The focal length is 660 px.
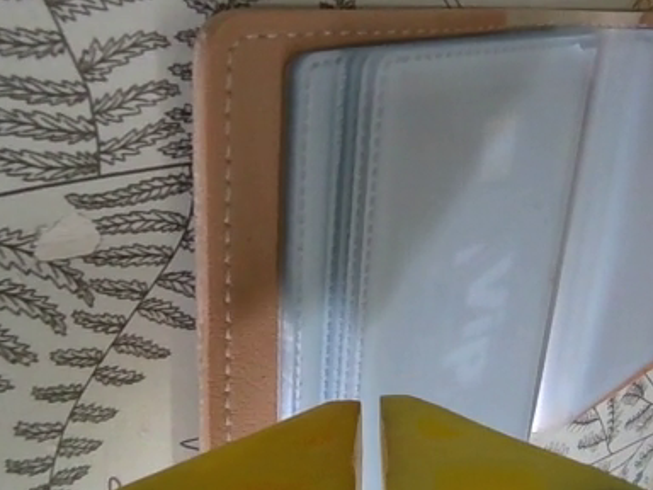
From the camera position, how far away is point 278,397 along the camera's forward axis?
0.344 feet

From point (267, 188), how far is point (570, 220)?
72 millimetres

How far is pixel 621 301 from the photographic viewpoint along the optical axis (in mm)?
162

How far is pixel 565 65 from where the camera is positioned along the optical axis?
0.363 feet

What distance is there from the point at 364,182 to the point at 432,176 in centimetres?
1.3

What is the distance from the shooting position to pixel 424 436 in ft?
0.262

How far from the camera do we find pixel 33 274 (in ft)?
0.267

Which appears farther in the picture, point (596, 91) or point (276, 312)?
point (596, 91)

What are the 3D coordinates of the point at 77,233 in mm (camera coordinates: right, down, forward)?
(-31, -2, 83)

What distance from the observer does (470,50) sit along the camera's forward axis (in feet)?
0.313

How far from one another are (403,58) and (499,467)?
2.06 inches

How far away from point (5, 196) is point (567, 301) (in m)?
0.113

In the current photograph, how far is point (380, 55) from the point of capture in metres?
0.086

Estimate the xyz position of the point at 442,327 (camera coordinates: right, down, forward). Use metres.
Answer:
(0.020, 0.014, 0.117)

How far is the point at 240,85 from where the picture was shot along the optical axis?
8.1cm

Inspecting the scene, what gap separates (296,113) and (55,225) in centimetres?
3.2

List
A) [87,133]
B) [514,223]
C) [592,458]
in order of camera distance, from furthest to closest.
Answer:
[592,458], [514,223], [87,133]

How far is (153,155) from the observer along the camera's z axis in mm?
85

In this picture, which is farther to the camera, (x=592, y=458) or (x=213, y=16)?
(x=592, y=458)

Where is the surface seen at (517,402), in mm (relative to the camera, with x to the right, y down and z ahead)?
(41, 34, 144)

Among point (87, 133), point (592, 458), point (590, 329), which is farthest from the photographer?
point (592, 458)

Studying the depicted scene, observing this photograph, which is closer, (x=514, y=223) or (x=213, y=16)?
(x=213, y=16)
